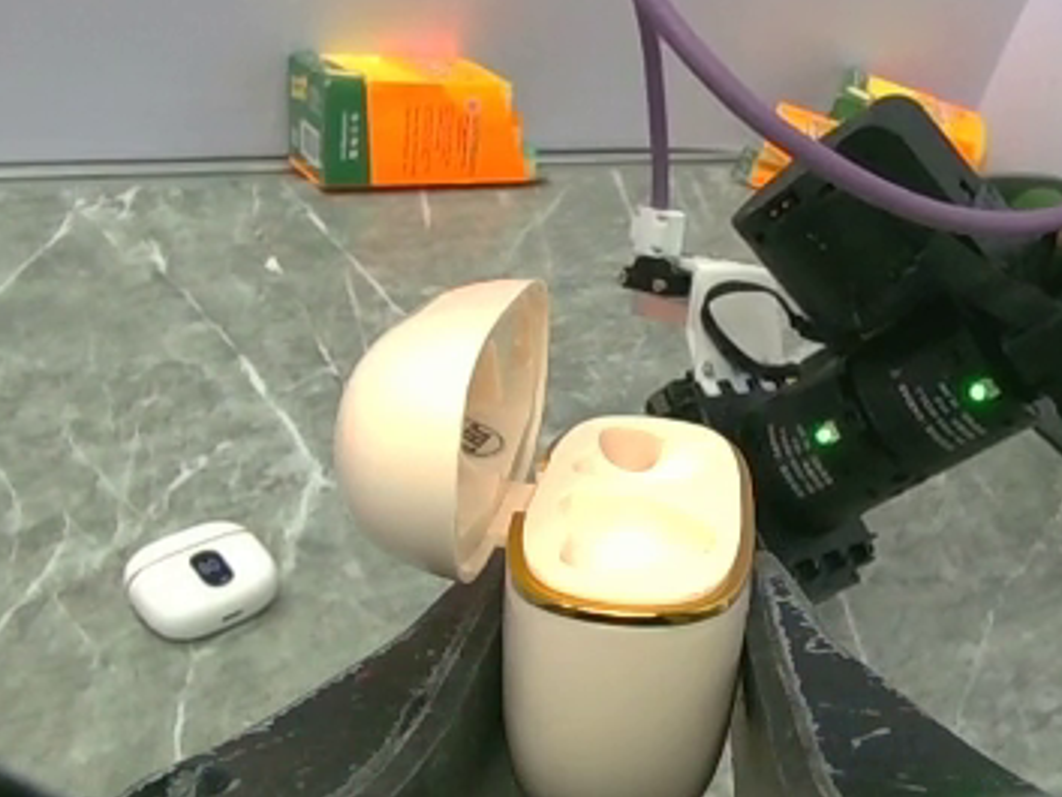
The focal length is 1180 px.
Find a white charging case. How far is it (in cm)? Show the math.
Location: (200, 581)
Opposite edges: (182, 530), (222, 631)
Apparent span = √((222 − 182)² + (631 − 530)²) = 109 px
Real span ≈ 4.4 cm
Distance = focal length × real span / apparent span = 1180 × 4.4 / 109 = 47.6 cm
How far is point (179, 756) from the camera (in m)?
0.417
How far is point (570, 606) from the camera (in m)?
0.101
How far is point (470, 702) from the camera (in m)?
0.097
